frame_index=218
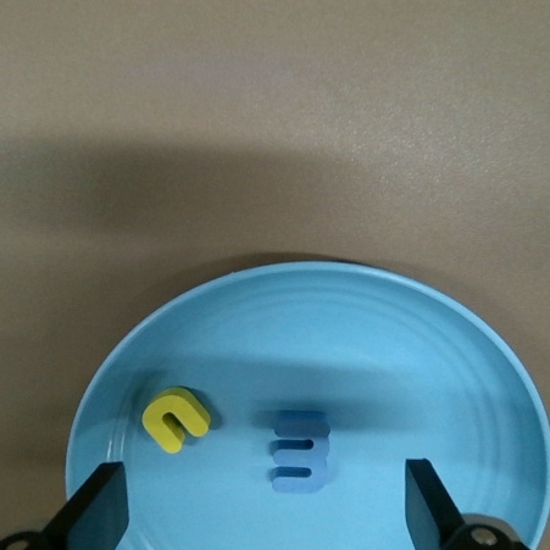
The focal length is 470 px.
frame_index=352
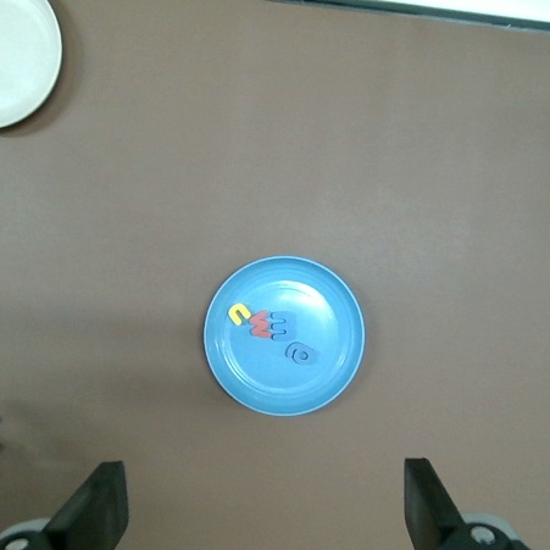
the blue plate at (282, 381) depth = 60.0cm
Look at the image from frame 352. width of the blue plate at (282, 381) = 19.6cm
